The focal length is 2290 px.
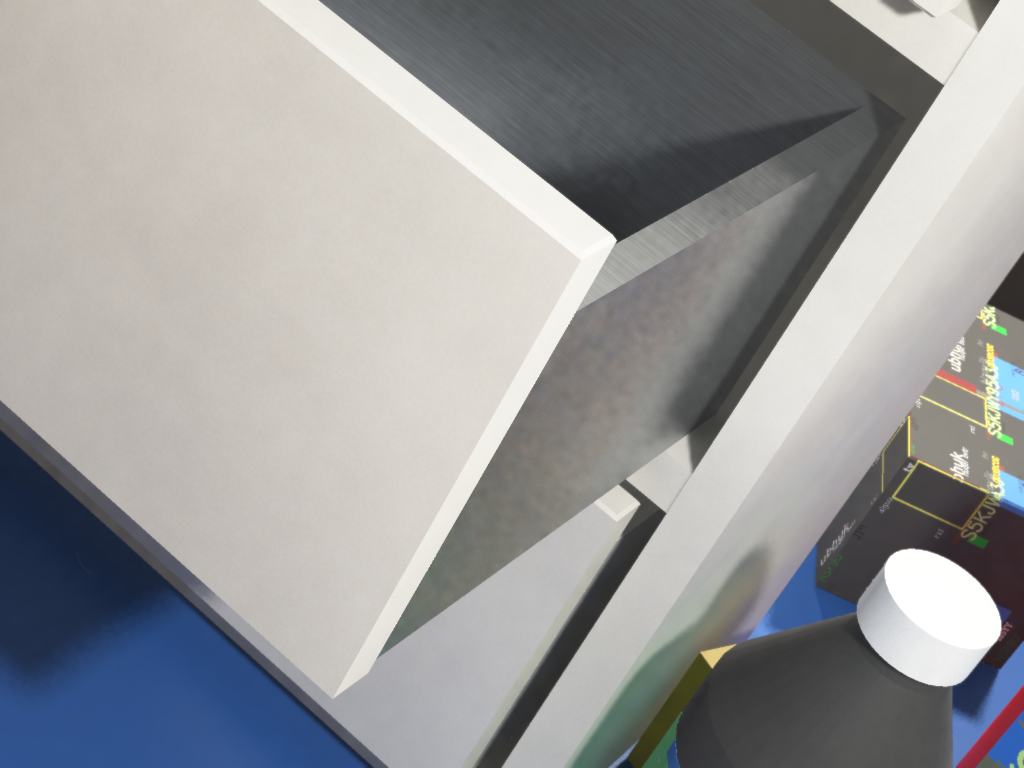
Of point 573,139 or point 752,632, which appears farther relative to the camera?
point 752,632

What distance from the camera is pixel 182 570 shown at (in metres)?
0.65

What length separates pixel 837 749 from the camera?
0.52 metres

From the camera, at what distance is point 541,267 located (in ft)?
1.27

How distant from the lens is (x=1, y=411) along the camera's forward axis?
2.183ft

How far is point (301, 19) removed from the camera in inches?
15.75

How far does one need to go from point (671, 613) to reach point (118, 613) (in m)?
0.17

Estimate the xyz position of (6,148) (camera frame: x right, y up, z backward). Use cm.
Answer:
(-9.8, 4.6, -44.6)

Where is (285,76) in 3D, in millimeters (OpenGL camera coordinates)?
(-40, 54, -403)

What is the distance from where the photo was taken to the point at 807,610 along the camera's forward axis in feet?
2.59

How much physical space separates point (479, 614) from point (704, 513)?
0.07 meters

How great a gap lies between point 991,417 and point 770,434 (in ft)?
0.93

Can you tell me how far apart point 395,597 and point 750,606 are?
0.29 metres

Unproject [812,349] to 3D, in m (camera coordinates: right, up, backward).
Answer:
(0.069, 0.008, -0.527)

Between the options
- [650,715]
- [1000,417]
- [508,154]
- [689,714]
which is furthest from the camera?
[1000,417]

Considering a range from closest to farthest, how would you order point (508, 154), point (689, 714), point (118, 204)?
point (508, 154)
point (118, 204)
point (689, 714)

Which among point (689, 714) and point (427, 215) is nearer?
point (427, 215)

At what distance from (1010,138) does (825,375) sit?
0.222 ft

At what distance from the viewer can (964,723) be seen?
30.65 inches

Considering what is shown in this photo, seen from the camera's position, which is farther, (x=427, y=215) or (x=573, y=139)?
(x=573, y=139)

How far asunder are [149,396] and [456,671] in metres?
0.18

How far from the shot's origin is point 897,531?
2.563ft

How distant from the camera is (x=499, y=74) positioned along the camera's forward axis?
57.3cm
